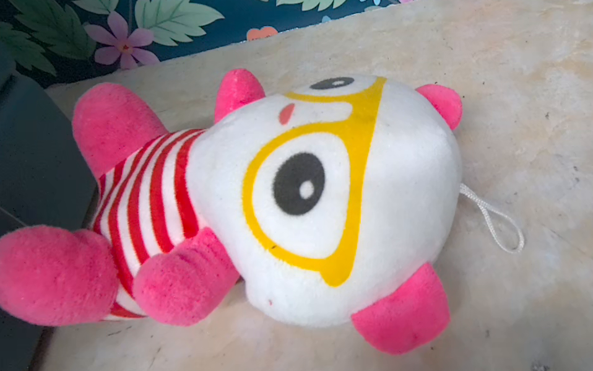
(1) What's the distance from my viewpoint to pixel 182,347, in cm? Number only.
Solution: 22.7
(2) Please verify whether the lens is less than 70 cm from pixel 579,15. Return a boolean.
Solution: True
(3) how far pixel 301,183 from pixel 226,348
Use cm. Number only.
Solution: 9.6
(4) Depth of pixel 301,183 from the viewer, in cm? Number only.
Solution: 16.6
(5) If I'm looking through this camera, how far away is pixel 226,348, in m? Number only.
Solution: 0.217
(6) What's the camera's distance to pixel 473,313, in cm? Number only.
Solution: 18.1
